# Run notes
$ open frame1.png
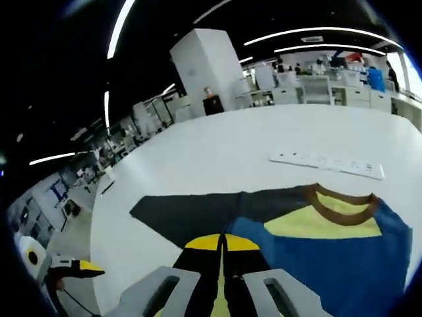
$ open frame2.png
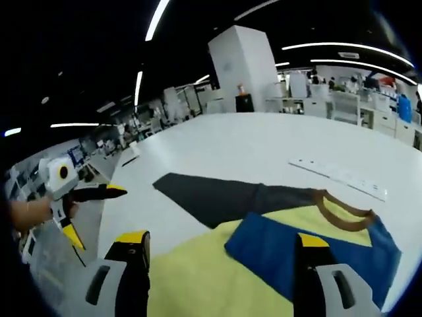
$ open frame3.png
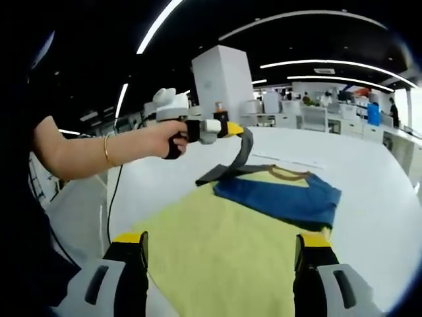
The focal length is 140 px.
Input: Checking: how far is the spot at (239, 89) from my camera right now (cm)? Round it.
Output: 278 cm
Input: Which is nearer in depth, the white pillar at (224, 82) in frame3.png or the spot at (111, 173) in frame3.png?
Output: The spot at (111, 173) in frame3.png
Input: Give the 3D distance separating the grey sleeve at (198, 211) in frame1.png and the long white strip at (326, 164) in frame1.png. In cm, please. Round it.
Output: 29 cm
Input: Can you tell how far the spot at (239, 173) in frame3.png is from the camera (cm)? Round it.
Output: 41 cm
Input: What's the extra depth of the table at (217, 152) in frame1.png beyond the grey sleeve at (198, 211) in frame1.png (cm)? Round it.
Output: 20 cm
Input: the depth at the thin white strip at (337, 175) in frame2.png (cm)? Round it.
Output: 24 cm
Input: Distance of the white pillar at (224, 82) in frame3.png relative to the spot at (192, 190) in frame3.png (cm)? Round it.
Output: 289 cm
